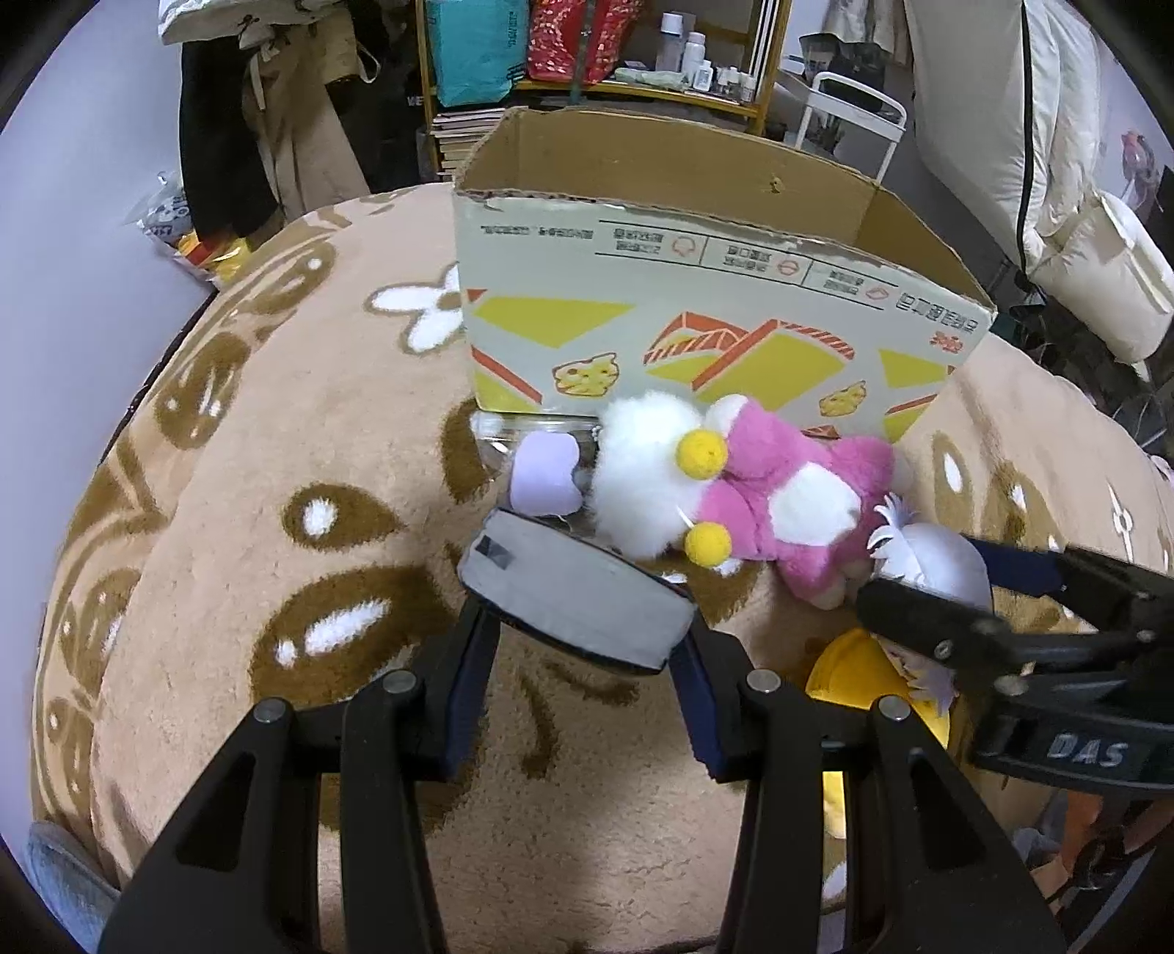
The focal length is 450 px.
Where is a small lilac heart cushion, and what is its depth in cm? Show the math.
Position in the image: (544, 488)
Edges: (511, 474), (573, 474)
Size in the image = 573 − 511 = 62 px
Physical size ≈ 2.6 cm
Distance from the camera = focal length × physical size / size in the image = 450 × 2.6 / 62 = 18.9 cm
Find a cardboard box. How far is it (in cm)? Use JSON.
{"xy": [629, 253], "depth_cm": 13.6}
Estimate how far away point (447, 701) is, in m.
0.073
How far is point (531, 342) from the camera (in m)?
0.173
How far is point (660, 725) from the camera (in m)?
0.157
